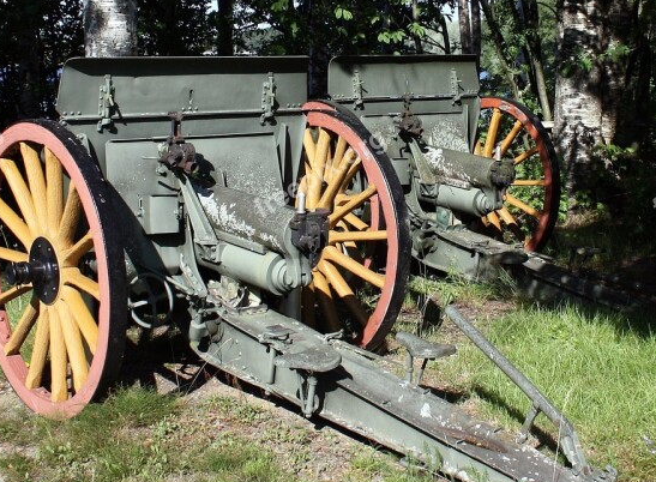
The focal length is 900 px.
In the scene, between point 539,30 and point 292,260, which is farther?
point 539,30

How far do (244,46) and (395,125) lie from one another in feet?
27.5

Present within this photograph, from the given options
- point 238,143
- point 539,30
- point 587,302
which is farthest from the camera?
point 539,30

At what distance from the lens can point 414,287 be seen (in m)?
6.34

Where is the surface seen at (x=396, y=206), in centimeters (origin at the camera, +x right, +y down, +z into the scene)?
(36, -18, 465)

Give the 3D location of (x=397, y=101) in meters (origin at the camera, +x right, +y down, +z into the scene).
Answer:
(0.52, -1.04, 6.63)

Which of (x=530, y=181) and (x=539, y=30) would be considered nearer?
(x=530, y=181)

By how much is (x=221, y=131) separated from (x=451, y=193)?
220 centimetres

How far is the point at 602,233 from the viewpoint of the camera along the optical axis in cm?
810

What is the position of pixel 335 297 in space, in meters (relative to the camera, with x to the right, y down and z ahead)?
(0.05, 0.36, 5.67)

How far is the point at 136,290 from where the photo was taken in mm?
4492

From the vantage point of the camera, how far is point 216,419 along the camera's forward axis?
4.34m

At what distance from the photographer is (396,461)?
12.5ft

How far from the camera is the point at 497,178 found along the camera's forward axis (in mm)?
6122

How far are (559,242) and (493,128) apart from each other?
126 centimetres

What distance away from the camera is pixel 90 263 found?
14.6ft

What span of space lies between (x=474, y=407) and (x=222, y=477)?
134cm

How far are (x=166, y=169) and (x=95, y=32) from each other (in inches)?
93.8

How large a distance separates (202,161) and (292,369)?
1294 mm

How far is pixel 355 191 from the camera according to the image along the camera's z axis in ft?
20.4

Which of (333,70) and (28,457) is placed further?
(333,70)

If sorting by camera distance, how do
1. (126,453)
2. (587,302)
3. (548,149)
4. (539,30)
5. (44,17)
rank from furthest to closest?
(539,30) → (44,17) → (548,149) → (587,302) → (126,453)

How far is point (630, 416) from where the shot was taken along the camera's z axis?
4097 millimetres
